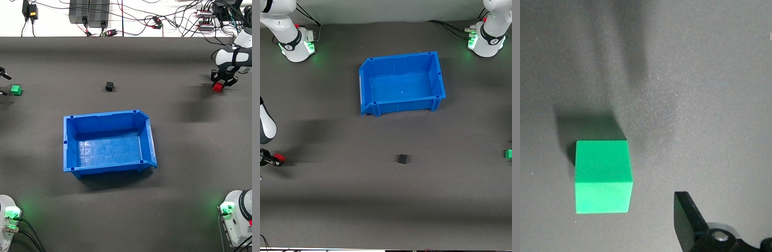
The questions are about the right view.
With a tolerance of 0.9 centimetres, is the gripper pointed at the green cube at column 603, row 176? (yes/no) no
